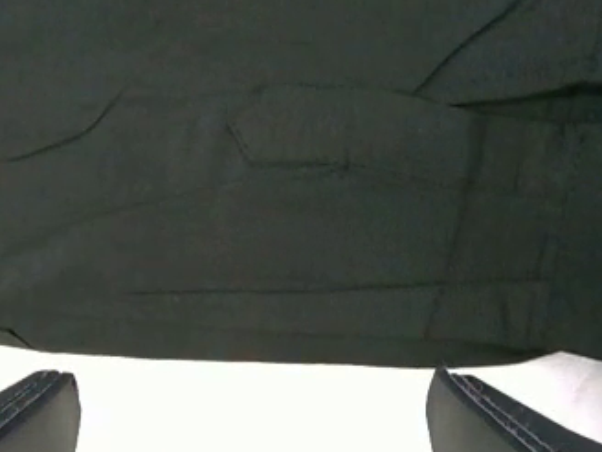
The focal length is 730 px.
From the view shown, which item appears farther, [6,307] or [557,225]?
[6,307]

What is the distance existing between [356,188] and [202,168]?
0.177 feet

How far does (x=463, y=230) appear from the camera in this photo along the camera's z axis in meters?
0.231

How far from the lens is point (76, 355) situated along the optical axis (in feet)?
0.906

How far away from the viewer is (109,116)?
0.257 meters

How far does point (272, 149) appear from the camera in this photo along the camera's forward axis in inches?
9.56

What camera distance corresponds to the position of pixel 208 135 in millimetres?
249

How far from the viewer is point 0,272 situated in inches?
10.72

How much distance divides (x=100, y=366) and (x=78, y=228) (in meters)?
0.055

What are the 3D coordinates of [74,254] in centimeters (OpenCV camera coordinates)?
(-8.4, 1.1, 26.4)

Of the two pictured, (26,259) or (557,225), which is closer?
(557,225)

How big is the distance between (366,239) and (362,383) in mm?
51

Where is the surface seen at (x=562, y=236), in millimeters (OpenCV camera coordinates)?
(76, 3, 217)

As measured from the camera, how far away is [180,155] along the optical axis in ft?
0.826

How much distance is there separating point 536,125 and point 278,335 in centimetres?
10.8

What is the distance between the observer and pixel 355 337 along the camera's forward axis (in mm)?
245

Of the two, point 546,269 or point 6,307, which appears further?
point 6,307

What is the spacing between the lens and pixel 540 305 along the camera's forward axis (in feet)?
0.723

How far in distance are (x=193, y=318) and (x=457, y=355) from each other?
0.093 meters

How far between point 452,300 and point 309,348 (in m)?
0.052

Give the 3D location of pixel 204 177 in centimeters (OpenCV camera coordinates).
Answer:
(-3.3, -1.7, 25.0)
